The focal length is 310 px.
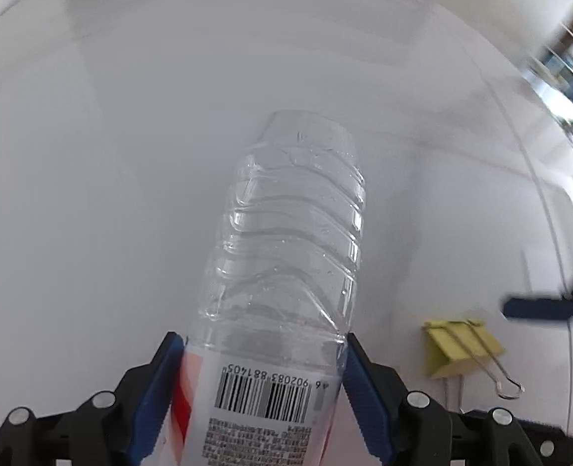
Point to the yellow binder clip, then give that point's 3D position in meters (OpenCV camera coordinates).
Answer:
(461, 347), at (0.098, 0.059, 0.138)

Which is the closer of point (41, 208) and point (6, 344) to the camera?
point (6, 344)

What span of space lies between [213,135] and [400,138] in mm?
131

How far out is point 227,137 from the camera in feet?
0.583

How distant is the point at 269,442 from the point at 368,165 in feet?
0.546

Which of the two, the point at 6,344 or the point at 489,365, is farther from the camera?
the point at 489,365

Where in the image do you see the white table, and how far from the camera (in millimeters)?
[66,192], 146 millimeters

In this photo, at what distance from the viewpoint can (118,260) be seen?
137mm

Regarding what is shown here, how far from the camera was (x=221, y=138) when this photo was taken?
17.7 centimetres

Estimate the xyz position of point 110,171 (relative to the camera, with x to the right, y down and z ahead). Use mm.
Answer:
(-104, -40, 156)

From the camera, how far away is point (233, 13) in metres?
0.249

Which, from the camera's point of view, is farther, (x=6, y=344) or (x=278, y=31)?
(x=278, y=31)

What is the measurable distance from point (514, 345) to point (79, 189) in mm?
303

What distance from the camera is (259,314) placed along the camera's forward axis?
8.7 centimetres

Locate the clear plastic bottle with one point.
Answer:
(285, 302)

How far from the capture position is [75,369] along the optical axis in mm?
111

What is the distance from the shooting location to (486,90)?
28.6cm

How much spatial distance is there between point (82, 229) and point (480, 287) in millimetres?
247

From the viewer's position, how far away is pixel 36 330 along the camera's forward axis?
4.44 inches

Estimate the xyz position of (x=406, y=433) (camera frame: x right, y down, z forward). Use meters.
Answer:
(0.033, 0.050, 0.062)
